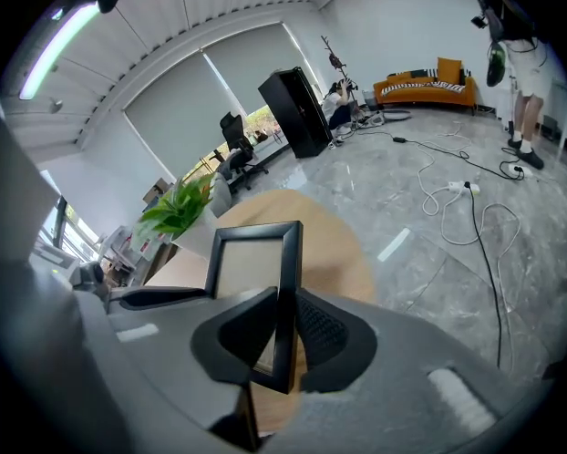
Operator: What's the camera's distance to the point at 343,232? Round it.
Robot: Close to 7 in.
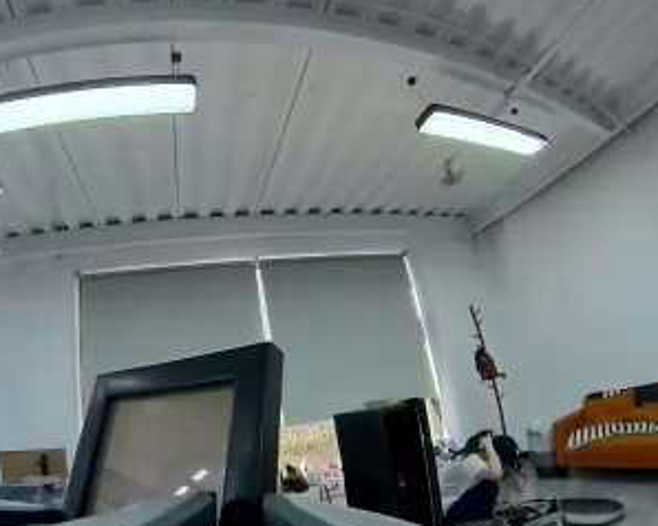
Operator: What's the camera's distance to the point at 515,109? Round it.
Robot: Close to 92 in.
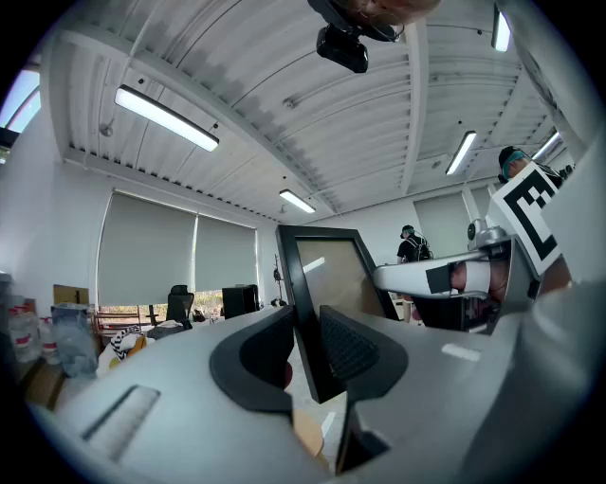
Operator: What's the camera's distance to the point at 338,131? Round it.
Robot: Close to 58 in.
